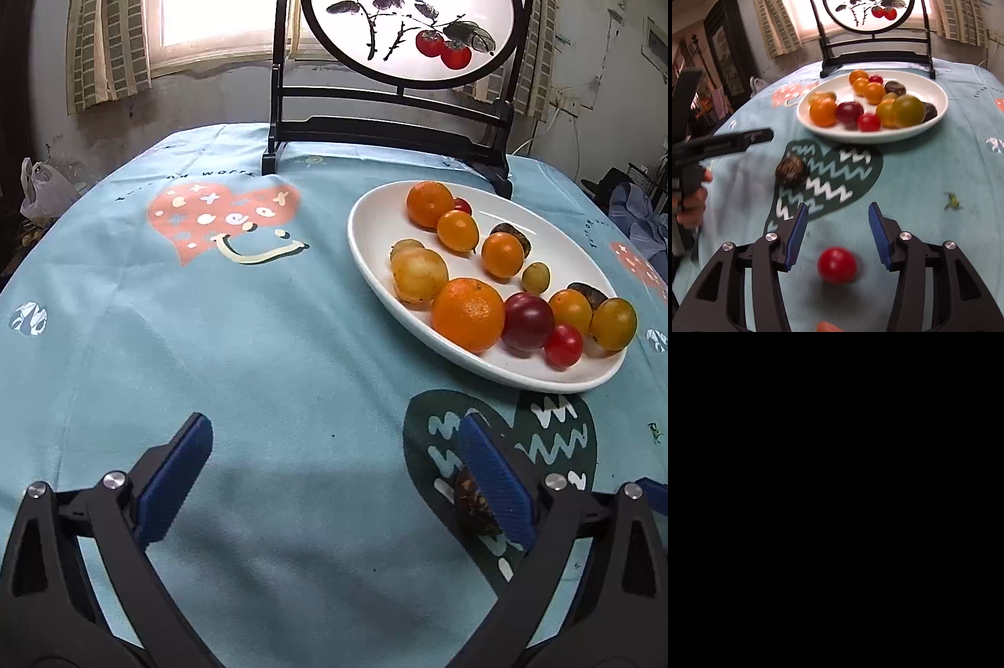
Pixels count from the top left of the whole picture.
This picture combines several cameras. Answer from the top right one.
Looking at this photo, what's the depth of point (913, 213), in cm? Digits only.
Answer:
12.5
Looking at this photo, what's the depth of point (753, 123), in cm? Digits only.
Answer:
33.8
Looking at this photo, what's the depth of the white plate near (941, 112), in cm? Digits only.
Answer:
16.5
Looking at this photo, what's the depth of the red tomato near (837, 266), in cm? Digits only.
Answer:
9.2
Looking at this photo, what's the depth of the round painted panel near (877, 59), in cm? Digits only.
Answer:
40.6
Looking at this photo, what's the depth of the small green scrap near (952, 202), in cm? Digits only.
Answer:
11.8
